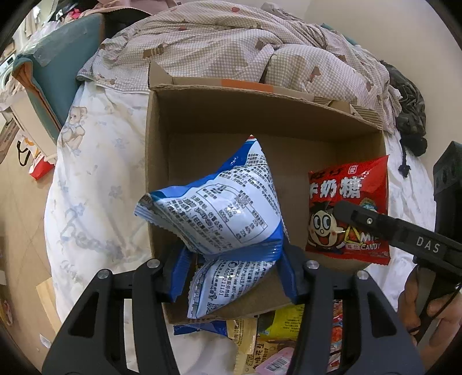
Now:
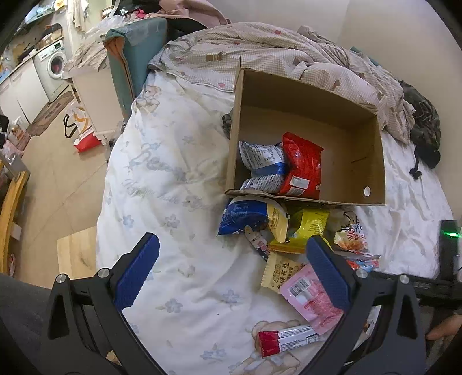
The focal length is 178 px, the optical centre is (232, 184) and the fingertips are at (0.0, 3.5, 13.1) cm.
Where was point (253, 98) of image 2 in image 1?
[185, 122]
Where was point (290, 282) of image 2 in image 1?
[267, 362]
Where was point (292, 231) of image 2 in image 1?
[263, 328]
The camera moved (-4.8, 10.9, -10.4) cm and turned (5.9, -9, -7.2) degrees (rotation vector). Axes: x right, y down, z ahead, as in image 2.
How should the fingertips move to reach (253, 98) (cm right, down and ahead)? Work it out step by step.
Match in image 1: (185, 122)
Lens distortion: too large to triangulate
Estimated depth ≈ 29.8 cm
Right of the camera ≈ 4.0 cm
Down from the camera ≈ -15.9 cm
From the fingertips = (right, down, depth) - fingertips = (4.0, -15.9, 29.8) - (0.0, 3.5, 13.1) = (4.0, -19.4, 16.7) cm
Between the fingers? no
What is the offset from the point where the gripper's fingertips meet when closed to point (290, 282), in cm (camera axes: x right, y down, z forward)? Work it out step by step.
Match in image 1: (267, 362)
Lens distortion: too large to triangulate
Estimated depth ≈ 21.0 cm
Right of the camera ≈ 8.1 cm
Down from the camera ≈ 13.5 cm
From the fingertips = (right, down, depth) - fingertips = (8.1, 13.5, 21.0) - (0.0, 3.5, 13.1) = (8.1, 10.0, 7.9) cm
Between the fingers? no
